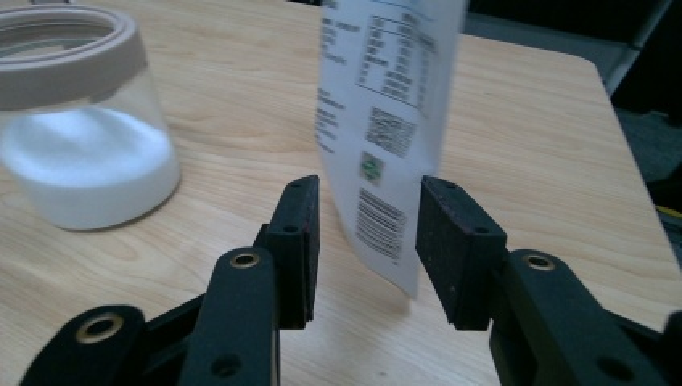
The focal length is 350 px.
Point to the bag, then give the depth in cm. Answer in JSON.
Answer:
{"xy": [386, 97], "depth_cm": 13.5}

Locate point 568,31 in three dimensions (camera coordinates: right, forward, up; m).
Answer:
(0.877, 1.333, 0.620)

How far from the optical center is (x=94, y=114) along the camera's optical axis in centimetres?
15.1

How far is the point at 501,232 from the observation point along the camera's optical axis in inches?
2.92

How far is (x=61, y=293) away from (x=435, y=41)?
19.3 cm

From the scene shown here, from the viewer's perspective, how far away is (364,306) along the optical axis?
0.167 metres

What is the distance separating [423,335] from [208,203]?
0.464 feet

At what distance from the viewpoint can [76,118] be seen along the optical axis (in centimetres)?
14.8

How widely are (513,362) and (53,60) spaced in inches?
7.08

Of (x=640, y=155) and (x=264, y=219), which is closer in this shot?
(x=264, y=219)

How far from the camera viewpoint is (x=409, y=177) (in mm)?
135

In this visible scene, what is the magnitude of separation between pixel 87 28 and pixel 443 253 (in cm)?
20.7

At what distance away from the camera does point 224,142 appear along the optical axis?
25.7 centimetres

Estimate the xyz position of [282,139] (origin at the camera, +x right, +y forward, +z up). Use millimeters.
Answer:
(-44, 264, 40)

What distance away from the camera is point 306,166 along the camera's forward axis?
24.3cm

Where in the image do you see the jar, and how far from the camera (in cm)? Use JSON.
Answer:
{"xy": [79, 151], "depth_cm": 15.8}

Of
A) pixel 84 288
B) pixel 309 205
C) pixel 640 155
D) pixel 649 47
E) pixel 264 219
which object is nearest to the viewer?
pixel 309 205

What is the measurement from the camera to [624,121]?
1.549m

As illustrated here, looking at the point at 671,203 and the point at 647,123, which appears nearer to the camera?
the point at 671,203
